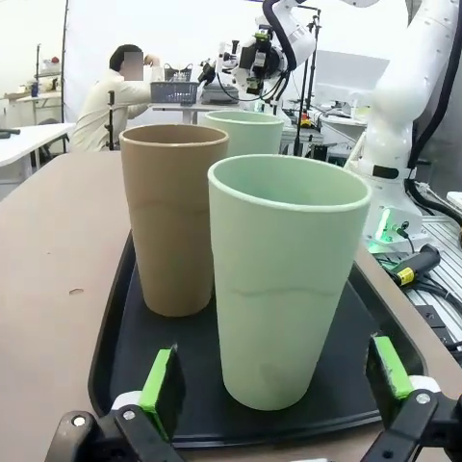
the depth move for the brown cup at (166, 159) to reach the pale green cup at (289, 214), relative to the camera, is closer
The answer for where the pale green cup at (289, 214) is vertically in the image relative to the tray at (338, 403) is up.
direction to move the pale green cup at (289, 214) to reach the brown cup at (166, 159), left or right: left
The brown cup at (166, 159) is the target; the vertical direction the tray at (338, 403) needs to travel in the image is up.
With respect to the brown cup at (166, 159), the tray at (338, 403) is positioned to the right in the frame.
